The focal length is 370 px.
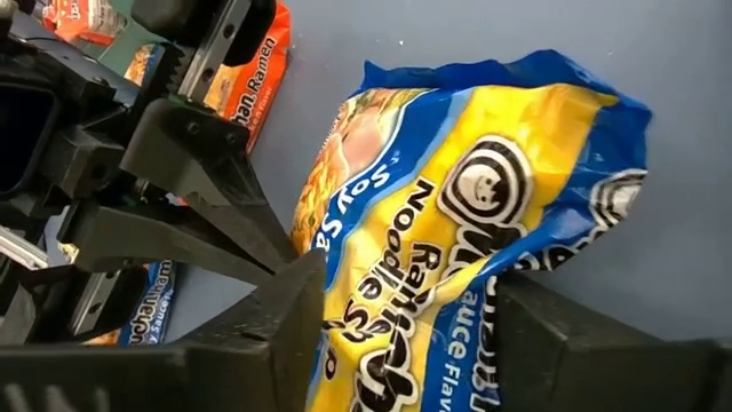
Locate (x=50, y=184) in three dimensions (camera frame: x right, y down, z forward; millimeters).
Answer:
(-120, -8, 143)

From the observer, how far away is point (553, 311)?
0.224 ft

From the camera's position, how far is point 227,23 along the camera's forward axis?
0.149 metres

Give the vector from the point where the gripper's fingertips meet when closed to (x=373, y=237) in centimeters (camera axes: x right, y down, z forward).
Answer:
(-0.8, -0.9, 0.2)

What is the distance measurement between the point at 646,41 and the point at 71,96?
0.633 ft

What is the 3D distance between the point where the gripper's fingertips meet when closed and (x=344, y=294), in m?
0.019

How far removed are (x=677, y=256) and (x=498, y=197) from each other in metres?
0.050

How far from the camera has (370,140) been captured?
5.04 inches

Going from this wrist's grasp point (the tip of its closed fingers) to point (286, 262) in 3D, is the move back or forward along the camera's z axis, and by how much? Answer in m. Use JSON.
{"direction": "forward", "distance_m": 0.039}

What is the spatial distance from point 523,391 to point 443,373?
0.024 metres

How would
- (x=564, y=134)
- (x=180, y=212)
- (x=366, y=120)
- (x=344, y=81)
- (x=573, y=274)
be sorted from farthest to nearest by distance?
(x=344, y=81)
(x=180, y=212)
(x=366, y=120)
(x=573, y=274)
(x=564, y=134)

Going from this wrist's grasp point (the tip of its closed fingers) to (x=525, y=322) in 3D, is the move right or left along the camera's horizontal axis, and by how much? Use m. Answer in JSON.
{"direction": "right", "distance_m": 0.020}

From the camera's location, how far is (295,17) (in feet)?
0.857

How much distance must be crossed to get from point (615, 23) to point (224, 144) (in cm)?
14.8

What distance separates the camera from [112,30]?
36.2 centimetres

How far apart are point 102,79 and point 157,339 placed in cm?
16.9

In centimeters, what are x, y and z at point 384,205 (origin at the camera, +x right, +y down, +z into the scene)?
(0.6, 0.0, 11.1)

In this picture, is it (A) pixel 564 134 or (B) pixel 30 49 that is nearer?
(A) pixel 564 134

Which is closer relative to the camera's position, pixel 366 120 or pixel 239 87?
pixel 366 120

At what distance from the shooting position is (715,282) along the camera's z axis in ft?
0.289

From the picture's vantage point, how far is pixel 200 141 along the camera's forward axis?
14.8 centimetres

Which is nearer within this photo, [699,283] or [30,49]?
[699,283]

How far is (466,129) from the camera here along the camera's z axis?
9.8 centimetres

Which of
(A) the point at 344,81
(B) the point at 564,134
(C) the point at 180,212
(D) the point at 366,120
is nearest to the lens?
(B) the point at 564,134

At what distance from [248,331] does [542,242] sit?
65 mm

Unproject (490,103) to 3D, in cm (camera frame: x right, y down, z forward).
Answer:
(3.2, -2.6, 9.4)

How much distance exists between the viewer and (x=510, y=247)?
0.286 feet
